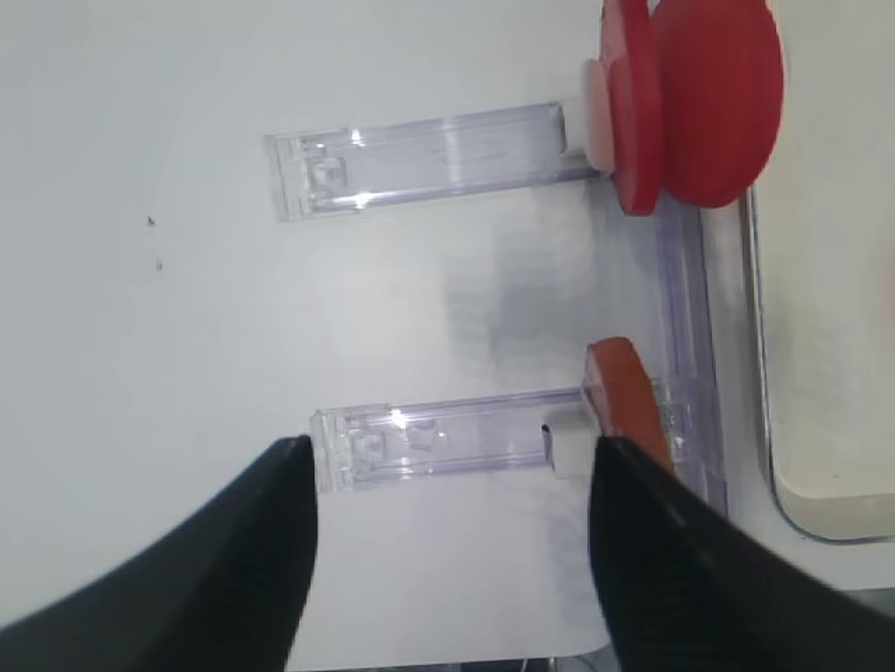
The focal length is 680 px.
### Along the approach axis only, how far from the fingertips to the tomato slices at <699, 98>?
0.135 m ahead.

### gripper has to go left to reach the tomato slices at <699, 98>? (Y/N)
N

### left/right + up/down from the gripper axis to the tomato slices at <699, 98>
It's 0.084 m right and 0.050 m up.

